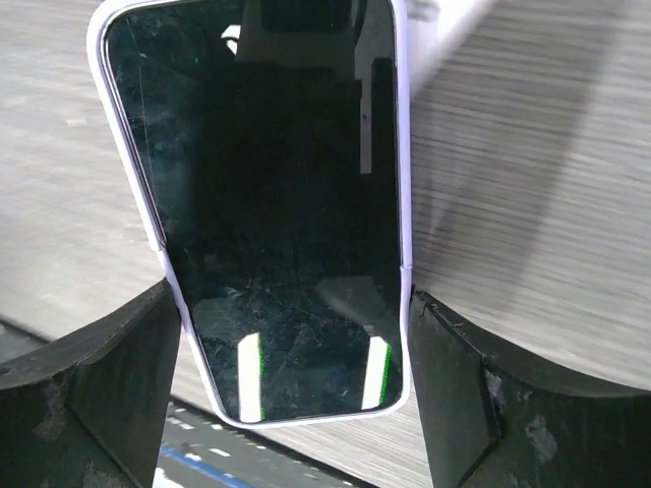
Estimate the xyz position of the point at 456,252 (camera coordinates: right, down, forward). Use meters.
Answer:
(0.042, 0.003, 0.145)

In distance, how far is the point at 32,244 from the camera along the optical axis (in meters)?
0.241

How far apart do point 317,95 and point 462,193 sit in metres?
0.054

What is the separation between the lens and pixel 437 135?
0.128 meters

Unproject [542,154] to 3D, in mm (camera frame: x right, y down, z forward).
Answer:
(58, -24, 120)

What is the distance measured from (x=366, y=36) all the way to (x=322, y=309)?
0.260ft

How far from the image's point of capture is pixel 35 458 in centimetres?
6.3

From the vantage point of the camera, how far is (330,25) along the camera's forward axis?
102 mm

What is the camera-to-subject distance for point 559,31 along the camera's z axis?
105mm

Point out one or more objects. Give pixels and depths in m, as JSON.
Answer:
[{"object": "phone", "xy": [278, 203], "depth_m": 0.121}]

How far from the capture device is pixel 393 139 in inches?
4.56

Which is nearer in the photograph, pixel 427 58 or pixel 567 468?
pixel 567 468

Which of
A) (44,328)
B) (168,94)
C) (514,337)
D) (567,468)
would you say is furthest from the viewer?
(44,328)

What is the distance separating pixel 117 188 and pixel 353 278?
0.392ft

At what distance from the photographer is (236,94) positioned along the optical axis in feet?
0.351

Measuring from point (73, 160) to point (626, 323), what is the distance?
21.9 centimetres

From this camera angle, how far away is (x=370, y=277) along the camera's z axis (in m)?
0.136

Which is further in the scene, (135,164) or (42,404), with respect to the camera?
(135,164)
